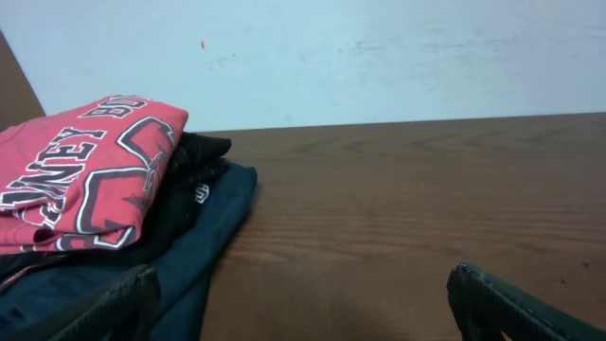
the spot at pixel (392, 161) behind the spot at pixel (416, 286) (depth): 0.194 metres
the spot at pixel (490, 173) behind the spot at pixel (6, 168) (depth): 0.194 metres
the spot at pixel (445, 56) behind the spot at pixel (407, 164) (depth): 0.072 metres
